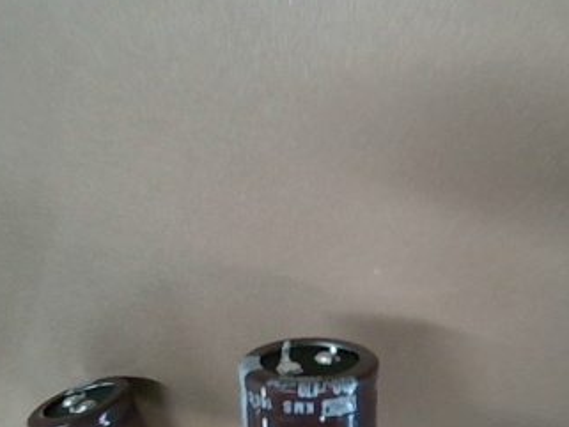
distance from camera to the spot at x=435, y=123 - 17.0 cm
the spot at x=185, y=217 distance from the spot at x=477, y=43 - 9.1 cm
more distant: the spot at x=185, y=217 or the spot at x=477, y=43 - the spot at x=185, y=217
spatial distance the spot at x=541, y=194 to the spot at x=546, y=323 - 3.5 cm
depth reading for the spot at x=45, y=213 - 20.9 cm
